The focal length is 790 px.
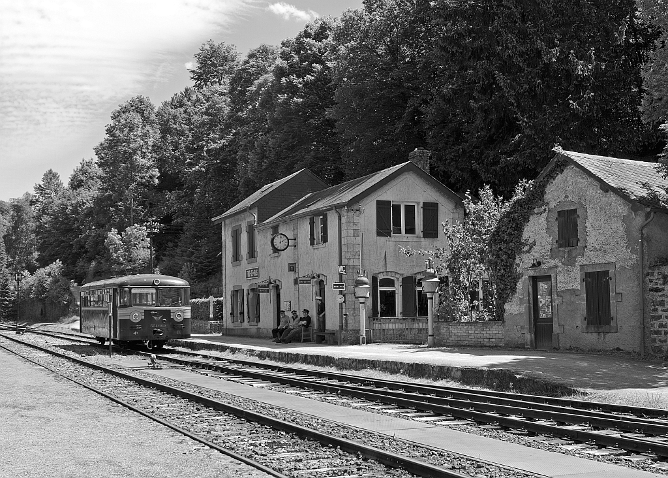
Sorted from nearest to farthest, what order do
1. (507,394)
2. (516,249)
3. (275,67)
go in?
(507,394) < (516,249) < (275,67)

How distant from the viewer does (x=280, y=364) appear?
24234 mm

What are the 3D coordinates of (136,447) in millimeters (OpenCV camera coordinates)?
(-2458, 2596, 9898)

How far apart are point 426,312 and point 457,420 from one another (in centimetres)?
1987

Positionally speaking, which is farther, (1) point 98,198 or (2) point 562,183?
(1) point 98,198

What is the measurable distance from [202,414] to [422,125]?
1265 inches

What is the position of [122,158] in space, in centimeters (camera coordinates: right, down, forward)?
(-1996, -760, 7494)

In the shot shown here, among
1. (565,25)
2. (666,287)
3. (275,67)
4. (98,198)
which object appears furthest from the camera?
(98,198)

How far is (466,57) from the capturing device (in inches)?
1437

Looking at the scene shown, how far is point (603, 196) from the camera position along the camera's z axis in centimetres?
2164

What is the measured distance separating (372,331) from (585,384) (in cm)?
1477

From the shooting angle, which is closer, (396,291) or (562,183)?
(562,183)

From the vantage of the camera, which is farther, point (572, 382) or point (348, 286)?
point (348, 286)

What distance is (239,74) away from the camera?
71688mm

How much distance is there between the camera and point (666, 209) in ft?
66.7

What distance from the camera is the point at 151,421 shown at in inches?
487

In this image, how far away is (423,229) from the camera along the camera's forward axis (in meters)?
32.6

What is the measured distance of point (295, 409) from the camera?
44.2ft

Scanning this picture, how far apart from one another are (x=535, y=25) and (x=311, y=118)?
2145 cm

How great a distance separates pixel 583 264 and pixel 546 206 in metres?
2.26

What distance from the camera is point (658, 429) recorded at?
10.3 m

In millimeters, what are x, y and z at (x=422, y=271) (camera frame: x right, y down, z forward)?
(3563, 1328, 32031)

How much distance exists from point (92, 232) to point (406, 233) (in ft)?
172
